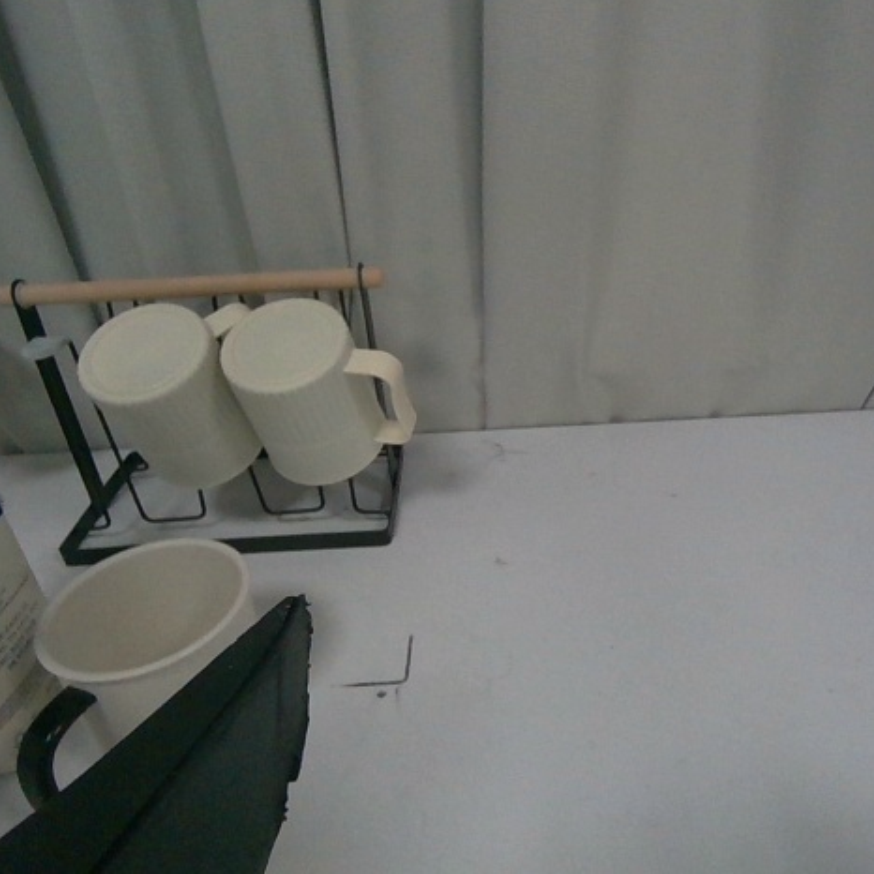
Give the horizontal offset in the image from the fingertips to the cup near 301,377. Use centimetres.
left 13.3
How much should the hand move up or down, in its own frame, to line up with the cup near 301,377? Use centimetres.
down 11.1
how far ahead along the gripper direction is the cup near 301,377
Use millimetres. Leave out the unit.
298
